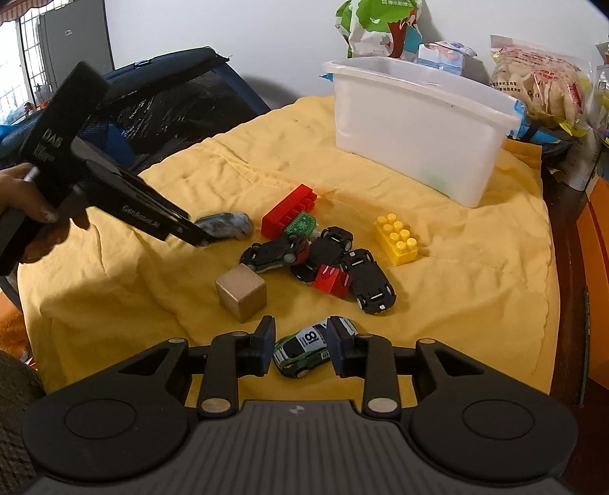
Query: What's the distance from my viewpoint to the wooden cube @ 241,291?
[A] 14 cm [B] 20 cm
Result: B
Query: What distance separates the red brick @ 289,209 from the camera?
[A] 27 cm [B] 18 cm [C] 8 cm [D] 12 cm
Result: A
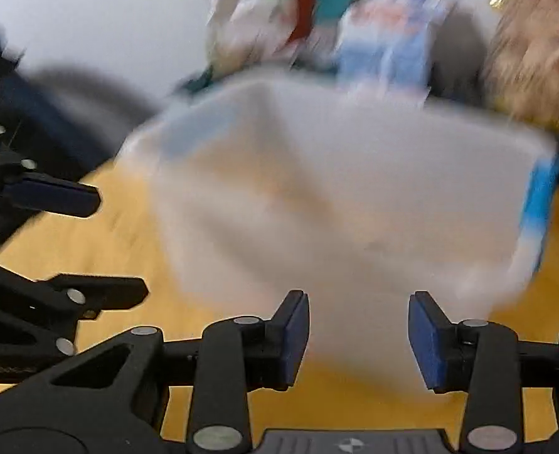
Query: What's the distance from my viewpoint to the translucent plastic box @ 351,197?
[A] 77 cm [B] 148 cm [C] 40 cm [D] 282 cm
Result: C
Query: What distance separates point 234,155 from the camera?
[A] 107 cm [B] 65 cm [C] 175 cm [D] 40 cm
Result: D
